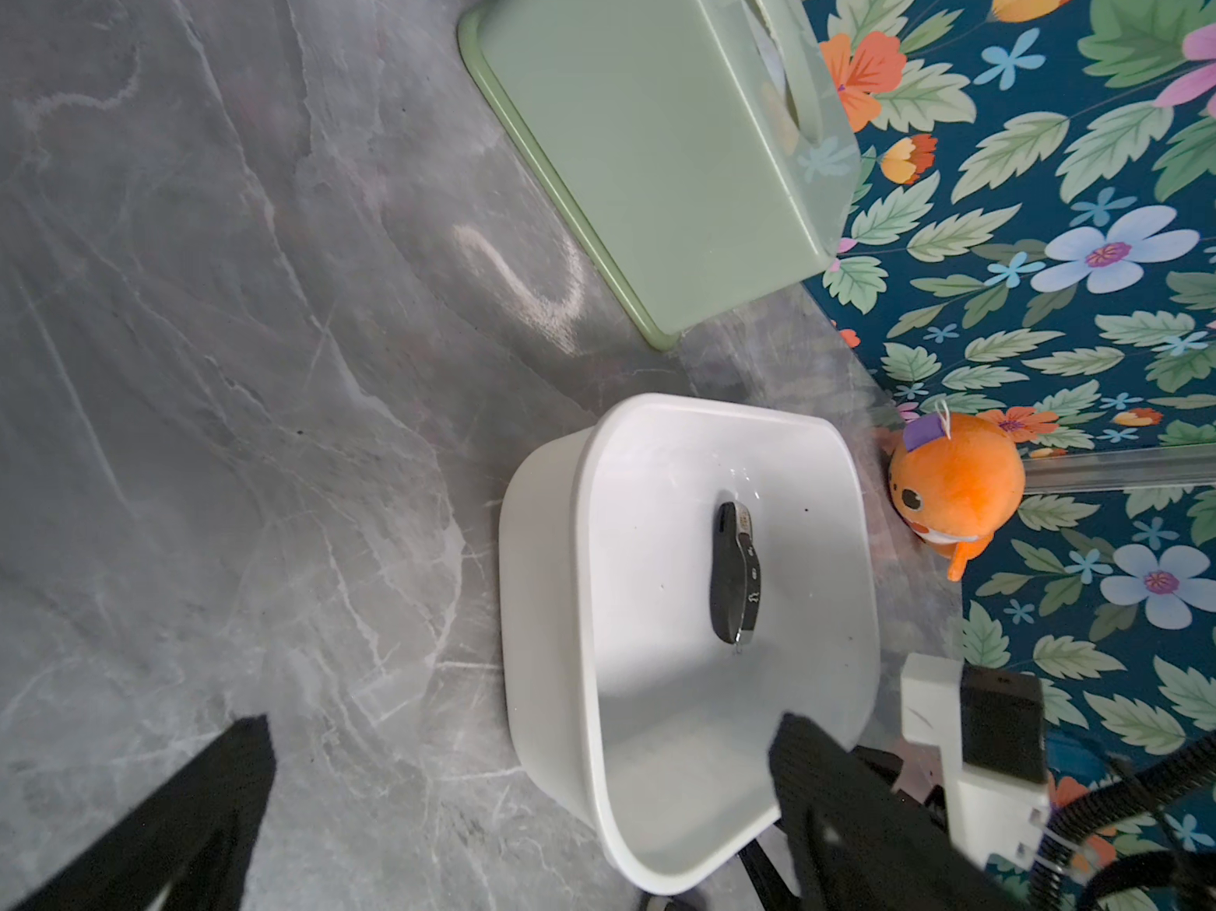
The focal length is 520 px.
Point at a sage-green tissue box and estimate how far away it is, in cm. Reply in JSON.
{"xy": [658, 89], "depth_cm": 21.9}
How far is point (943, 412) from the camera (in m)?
0.468
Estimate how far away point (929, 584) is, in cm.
58.6
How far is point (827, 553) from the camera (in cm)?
32.4
